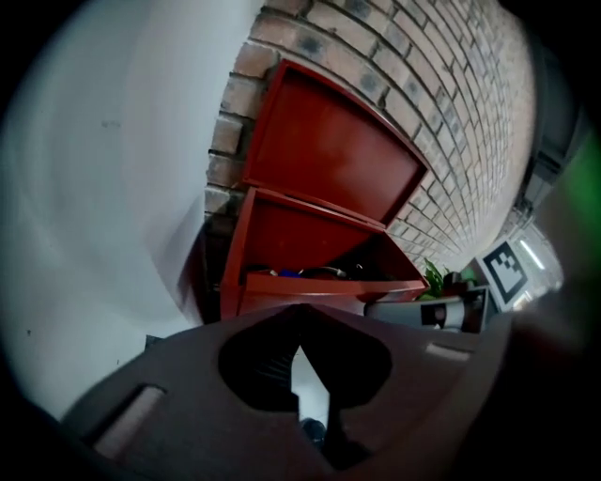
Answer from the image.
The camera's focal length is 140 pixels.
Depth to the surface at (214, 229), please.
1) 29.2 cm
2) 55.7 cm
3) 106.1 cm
1)
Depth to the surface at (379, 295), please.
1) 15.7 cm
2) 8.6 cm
1)
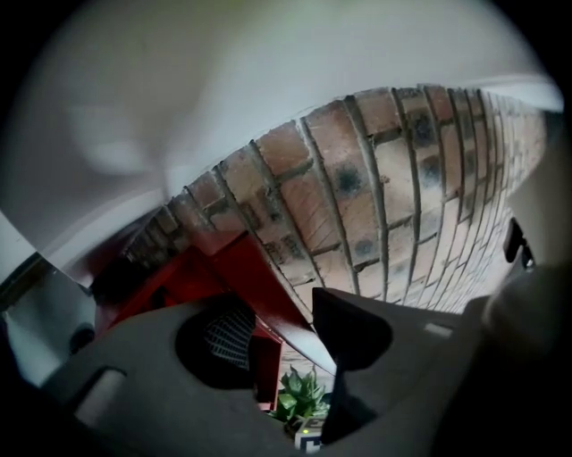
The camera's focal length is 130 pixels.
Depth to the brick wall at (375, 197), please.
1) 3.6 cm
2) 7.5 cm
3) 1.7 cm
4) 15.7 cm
4)
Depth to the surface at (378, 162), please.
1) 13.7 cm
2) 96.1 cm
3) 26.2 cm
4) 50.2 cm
1)
